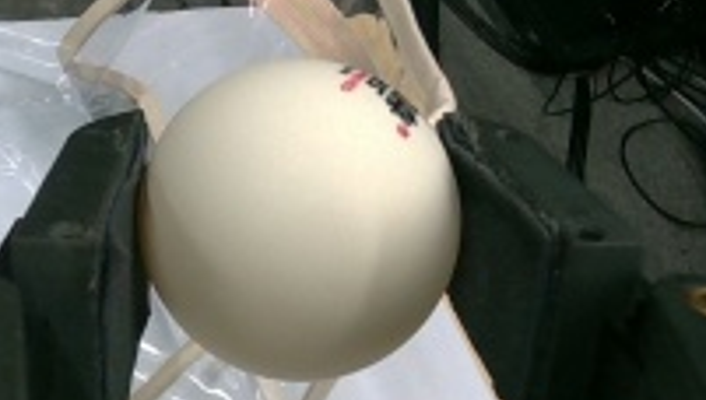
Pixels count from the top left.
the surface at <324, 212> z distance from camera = 8 cm
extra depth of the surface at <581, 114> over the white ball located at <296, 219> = 153 cm
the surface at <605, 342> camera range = 8 cm
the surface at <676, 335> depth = 7 cm
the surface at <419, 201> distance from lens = 9 cm
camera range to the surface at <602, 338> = 8 cm
